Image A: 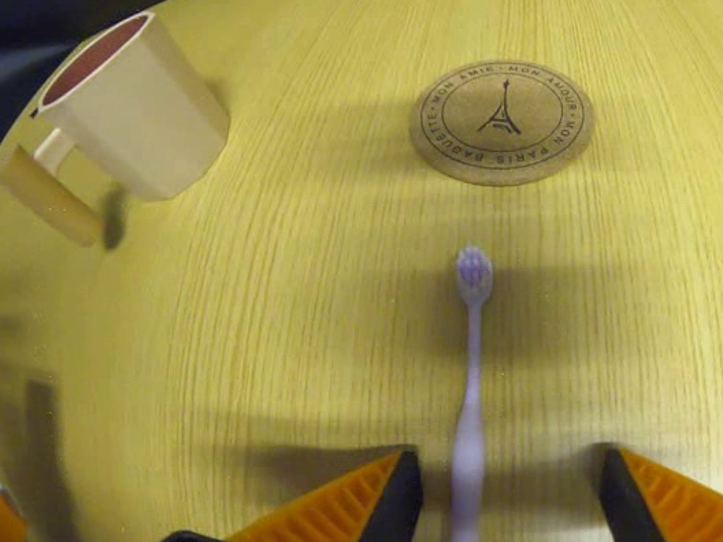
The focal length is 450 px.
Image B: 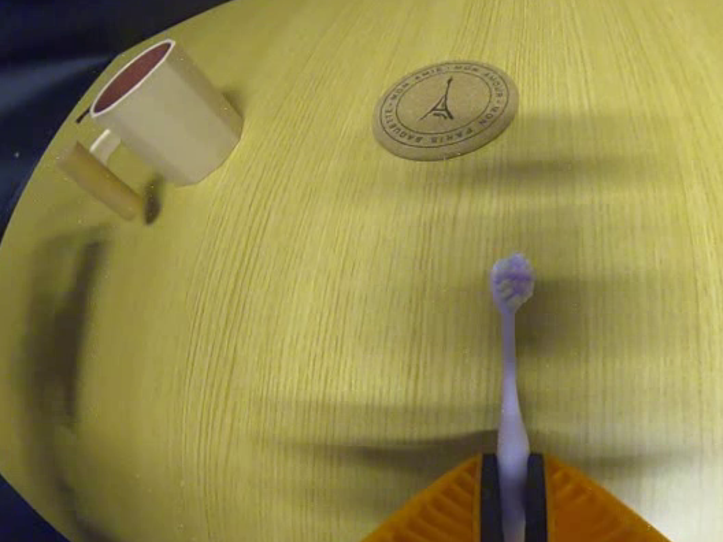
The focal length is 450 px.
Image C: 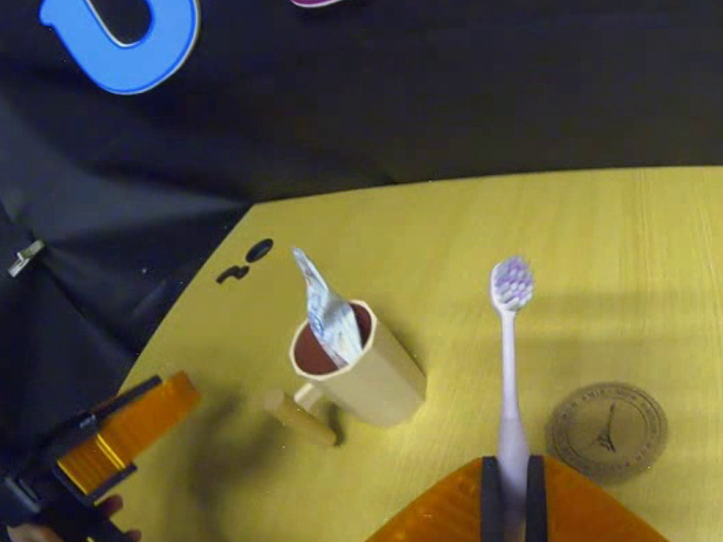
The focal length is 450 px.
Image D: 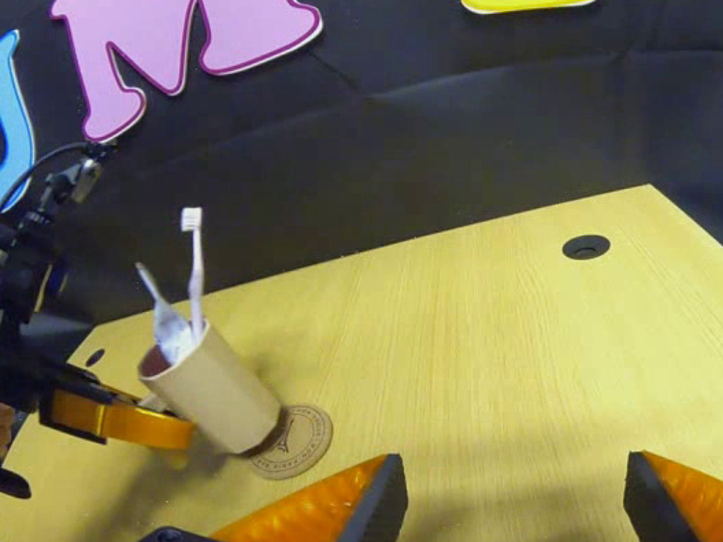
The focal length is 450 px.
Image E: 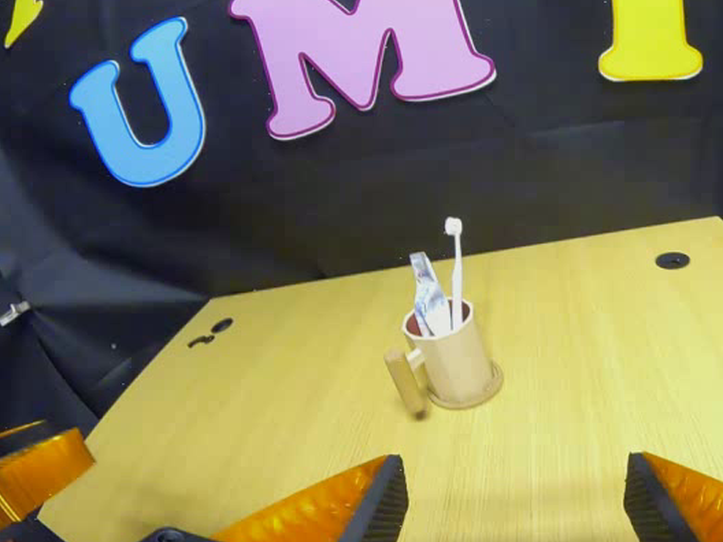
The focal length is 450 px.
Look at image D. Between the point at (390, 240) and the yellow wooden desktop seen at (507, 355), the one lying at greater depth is the point at (390, 240).
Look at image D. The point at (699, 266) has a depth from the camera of 0.313 metres.
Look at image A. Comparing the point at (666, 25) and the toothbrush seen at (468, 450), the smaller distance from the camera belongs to the toothbrush seen at (468, 450).
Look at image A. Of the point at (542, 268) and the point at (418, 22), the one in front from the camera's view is the point at (542, 268).
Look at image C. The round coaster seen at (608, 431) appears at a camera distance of 0.258 metres.
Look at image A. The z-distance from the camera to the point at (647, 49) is 0.193 metres.
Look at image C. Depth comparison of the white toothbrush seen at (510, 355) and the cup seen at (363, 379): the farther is the cup.
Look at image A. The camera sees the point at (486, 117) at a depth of 0.200 metres.
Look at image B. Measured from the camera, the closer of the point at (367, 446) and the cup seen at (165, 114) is the point at (367, 446).
